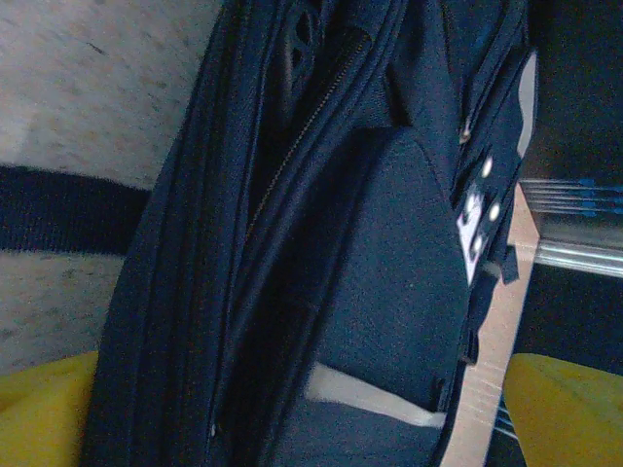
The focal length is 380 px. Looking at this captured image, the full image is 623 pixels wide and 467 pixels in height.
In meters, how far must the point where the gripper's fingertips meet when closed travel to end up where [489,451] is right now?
0.810

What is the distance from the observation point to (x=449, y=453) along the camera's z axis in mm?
506

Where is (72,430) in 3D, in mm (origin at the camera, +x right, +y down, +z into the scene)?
(-46, 38, 73)

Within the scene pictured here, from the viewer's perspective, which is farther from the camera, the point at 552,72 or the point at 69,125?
the point at 552,72

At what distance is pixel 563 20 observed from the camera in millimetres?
307

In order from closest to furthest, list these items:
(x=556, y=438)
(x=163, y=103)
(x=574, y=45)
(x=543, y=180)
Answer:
(x=556, y=438), (x=163, y=103), (x=574, y=45), (x=543, y=180)

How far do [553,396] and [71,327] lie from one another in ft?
0.494

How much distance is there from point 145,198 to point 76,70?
0.050 metres

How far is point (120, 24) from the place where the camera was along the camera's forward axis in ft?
0.444

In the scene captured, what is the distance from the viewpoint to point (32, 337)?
0.129 m

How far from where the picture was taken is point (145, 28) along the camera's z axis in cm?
14.2

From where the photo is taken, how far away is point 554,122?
0.426 meters

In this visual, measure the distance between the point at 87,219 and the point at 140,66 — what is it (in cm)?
6.1

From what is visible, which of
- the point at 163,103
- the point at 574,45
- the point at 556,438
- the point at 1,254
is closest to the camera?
the point at 556,438

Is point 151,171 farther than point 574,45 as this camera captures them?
No

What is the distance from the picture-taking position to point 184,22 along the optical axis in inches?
6.02

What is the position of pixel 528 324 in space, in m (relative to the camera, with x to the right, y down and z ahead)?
(0.436, 0.184, 0.756)

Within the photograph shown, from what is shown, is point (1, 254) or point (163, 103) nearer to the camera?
point (1, 254)

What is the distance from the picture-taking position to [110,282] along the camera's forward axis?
14.6cm

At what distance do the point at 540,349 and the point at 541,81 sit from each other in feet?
1.844

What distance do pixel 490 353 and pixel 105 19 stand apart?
2.122ft

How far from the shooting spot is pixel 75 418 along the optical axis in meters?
0.074

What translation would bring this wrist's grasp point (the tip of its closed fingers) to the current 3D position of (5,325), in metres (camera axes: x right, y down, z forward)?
(-0.102, -0.004, 0.030)

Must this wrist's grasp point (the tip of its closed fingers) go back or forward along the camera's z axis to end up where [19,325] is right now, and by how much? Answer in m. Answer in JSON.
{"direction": "forward", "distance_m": 0.033}

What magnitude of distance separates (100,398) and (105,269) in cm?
7.9

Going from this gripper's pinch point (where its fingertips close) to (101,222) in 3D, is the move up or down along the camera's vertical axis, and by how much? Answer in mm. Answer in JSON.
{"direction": "up", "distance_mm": 38}

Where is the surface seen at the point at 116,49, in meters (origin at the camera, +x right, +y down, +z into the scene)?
(-0.071, -0.067, 0.136)
